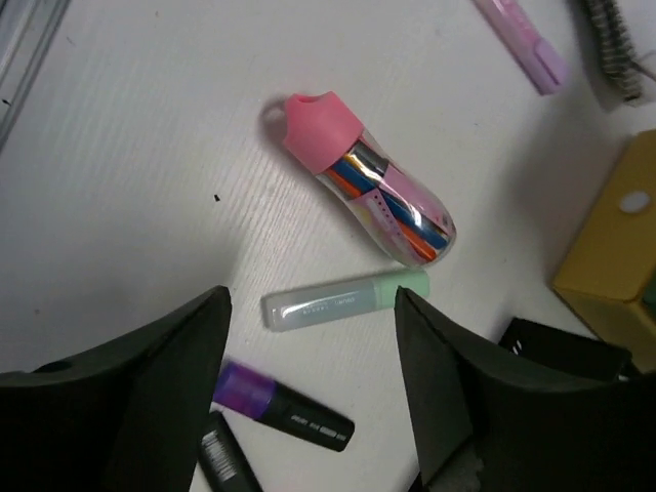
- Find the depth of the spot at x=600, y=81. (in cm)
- 36.9 cm
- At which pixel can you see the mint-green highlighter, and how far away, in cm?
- x=343, y=299, 26.5 cm
